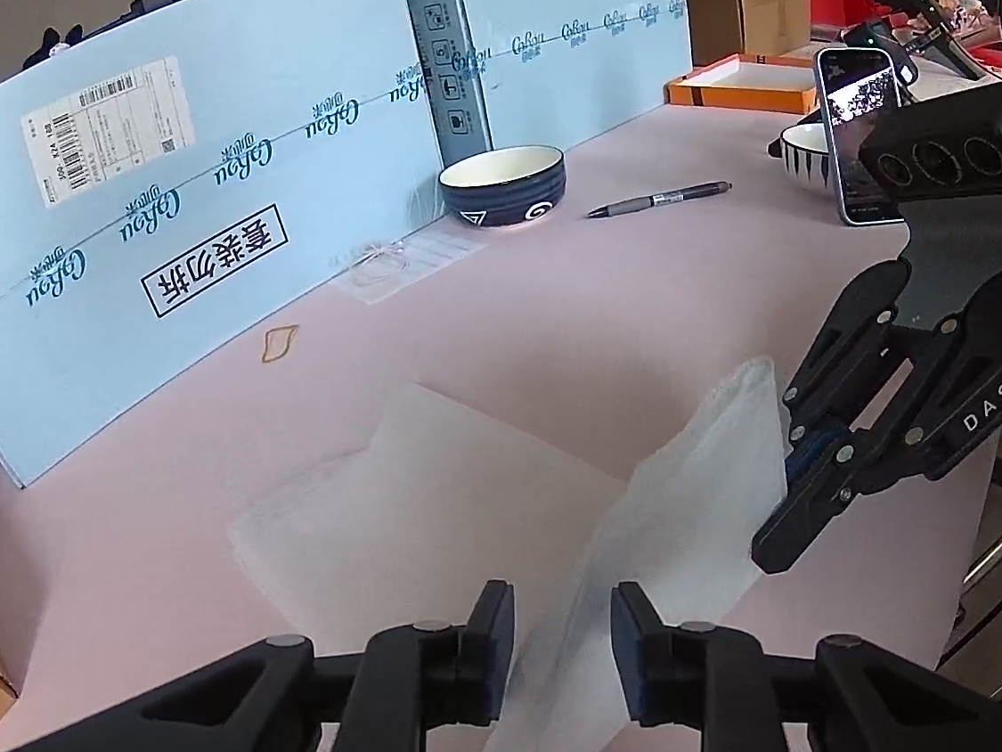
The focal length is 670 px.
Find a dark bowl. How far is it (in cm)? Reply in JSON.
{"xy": [504, 185], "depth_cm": 51.9}
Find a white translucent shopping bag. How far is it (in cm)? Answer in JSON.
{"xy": [413, 502], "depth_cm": 32.3}
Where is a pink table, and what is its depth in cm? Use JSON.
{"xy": [556, 323], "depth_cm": 43.3}
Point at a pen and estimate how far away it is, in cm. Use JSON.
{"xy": [658, 200], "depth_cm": 55.7}
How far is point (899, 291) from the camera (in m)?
0.247
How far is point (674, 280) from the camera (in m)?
0.452
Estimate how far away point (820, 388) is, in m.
0.251
